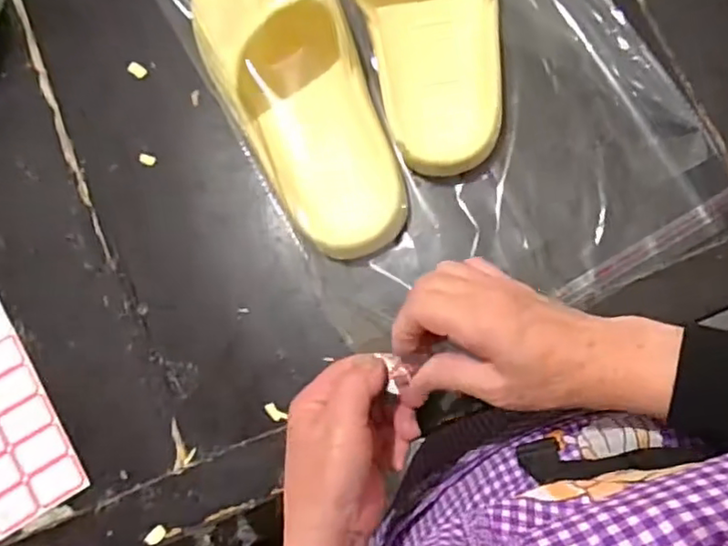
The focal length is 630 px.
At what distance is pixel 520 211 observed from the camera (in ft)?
1.40

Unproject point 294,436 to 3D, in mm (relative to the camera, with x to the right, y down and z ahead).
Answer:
(-39, 93, 356)

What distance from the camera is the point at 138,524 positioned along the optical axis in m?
0.45

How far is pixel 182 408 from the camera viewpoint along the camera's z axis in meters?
0.46

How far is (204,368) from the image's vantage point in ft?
1.51

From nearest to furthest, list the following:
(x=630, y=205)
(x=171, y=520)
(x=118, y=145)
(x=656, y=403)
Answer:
(x=656, y=403), (x=630, y=205), (x=171, y=520), (x=118, y=145)

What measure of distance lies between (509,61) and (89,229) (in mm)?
336

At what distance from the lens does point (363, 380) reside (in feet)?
1.17

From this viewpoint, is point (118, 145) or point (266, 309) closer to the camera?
point (266, 309)

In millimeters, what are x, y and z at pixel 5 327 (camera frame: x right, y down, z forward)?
(-269, 42, 500)

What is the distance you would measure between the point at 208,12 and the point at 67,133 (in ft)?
0.51

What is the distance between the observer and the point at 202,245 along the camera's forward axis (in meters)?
0.47

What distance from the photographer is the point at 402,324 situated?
35.4 centimetres

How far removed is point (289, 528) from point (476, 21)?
33.7cm

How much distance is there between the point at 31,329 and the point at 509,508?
394 millimetres

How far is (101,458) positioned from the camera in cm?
47.0

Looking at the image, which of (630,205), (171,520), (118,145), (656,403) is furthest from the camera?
(118,145)

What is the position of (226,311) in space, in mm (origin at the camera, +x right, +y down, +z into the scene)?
(-97, 28, 461)

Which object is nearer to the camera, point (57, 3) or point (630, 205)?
point (630, 205)

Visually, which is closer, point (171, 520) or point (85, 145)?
point (171, 520)

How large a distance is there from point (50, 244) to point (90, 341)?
8.0 centimetres

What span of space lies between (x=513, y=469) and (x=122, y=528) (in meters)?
0.28

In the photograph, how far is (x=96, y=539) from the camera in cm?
46.2
